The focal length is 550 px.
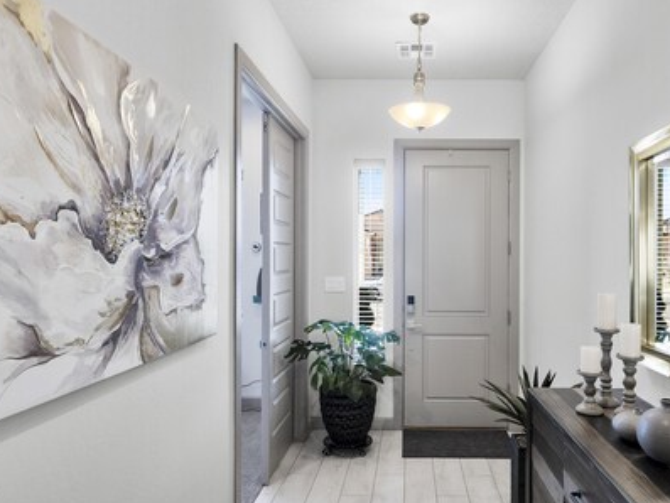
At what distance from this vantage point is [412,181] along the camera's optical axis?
432 centimetres

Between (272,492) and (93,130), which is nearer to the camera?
(93,130)

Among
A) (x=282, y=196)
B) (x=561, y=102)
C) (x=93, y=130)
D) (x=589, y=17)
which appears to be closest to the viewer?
(x=93, y=130)

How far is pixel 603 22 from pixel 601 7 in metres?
0.08

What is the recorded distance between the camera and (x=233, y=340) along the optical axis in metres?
2.48

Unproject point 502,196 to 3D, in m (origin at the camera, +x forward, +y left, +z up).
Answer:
(4.24, -1.34, 0.44)

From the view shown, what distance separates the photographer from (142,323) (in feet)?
5.27

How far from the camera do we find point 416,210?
4.31m

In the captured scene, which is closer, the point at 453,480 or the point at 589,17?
the point at 589,17

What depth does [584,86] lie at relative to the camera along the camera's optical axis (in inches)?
106

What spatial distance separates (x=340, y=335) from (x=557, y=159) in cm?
192

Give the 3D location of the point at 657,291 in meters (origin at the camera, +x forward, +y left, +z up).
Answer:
(1.82, -1.15, -0.14)

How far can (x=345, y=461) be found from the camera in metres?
3.68

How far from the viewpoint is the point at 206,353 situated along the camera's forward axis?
218 centimetres

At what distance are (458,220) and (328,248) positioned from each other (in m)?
1.05

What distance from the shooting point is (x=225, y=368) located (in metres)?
2.40

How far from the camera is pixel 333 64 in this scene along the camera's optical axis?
403 centimetres

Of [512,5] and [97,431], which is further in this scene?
[512,5]

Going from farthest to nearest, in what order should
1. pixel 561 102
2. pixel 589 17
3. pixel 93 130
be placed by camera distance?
pixel 561 102, pixel 589 17, pixel 93 130

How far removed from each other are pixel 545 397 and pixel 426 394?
235cm

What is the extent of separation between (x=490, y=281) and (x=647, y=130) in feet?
7.91

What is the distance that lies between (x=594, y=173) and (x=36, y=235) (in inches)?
92.1

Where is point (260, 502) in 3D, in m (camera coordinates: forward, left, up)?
(3.15, 0.40, -1.40)
